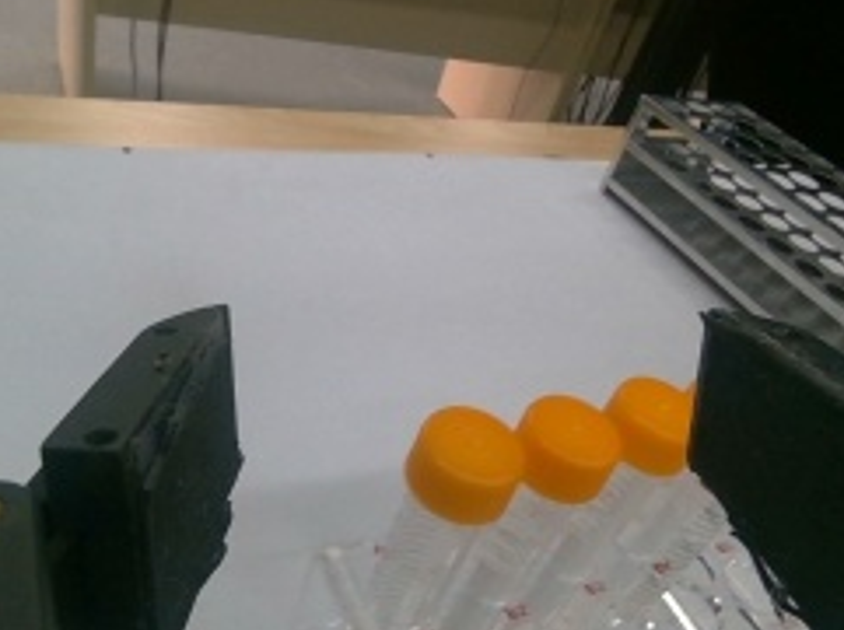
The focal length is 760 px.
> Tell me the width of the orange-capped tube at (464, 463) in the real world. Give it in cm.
roughly 2.0 cm
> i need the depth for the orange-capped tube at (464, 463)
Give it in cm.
roughly 13.8 cm
